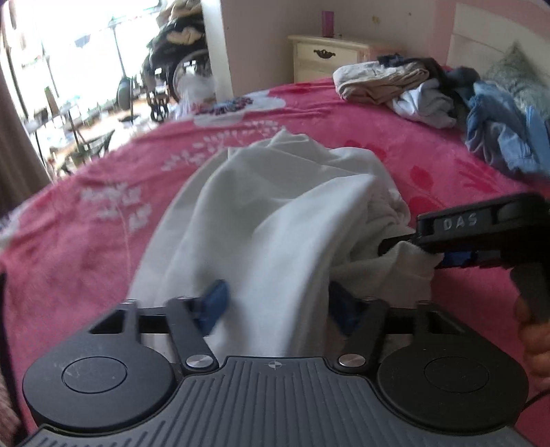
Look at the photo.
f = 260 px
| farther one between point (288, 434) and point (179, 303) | Point (179, 303). |
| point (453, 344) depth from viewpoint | 6.0cm. |
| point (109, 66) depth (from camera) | 187.6cm. |
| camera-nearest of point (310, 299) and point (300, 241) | Point (310, 299). |
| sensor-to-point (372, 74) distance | 50.1cm. |
